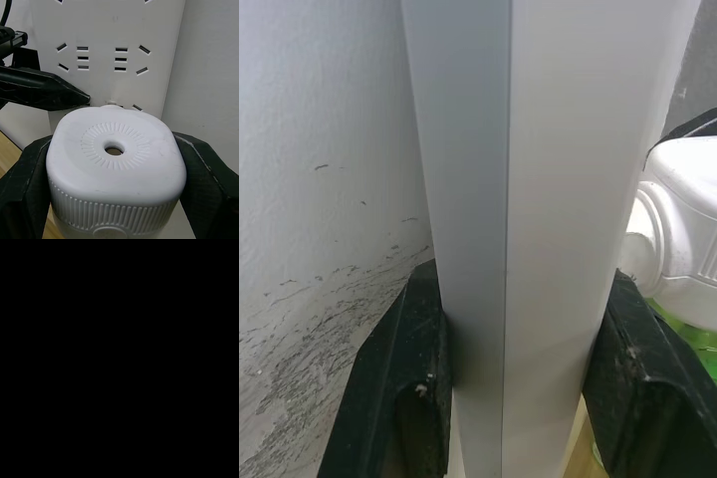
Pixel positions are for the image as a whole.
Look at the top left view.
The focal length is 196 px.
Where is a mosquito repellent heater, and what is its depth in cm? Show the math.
Position in the image: (115, 169)
Edge pixels: (47, 176), (185, 168)
Size in the image = sqrt((185 - 47)^2 + (176 - 168)^2) = 138 px
True size ≈ 5.2 cm
Depth = focal length * true size / size in the image = 196 * 5.2 / 138 = 7.4 cm
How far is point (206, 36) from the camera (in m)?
0.123
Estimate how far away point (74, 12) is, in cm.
11.2
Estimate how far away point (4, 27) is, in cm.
14.9
